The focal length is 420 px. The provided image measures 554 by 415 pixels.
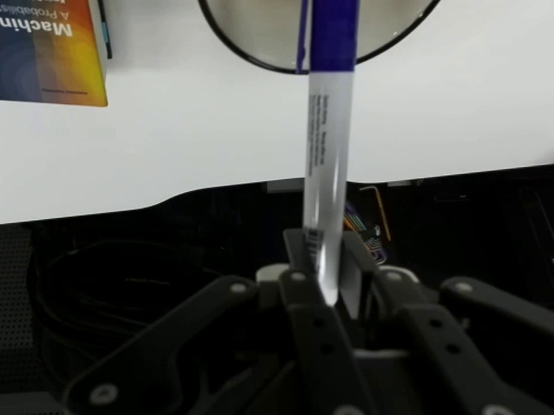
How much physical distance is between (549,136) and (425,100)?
153 mm

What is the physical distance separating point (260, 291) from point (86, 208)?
403 mm

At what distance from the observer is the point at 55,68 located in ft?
0.766

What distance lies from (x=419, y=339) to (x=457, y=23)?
0.266 metres

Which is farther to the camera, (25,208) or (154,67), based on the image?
(25,208)

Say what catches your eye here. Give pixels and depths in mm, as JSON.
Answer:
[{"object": "marker", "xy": [329, 133], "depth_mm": 145}]

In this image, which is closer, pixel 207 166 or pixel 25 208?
pixel 207 166

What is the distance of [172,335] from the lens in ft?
0.320

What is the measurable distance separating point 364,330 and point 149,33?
0.762ft

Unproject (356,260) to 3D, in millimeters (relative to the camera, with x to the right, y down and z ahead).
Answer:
(26, 18, 143)

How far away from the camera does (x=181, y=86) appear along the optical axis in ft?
1.036

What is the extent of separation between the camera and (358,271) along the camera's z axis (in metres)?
0.139

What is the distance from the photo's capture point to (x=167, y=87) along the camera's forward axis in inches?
12.43

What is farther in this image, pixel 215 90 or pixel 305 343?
pixel 215 90

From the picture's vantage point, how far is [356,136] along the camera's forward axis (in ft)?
1.303

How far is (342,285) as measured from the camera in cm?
15.9

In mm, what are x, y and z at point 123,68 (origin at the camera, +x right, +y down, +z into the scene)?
(-109, -99, 296)

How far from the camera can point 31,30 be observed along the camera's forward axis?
0.690ft
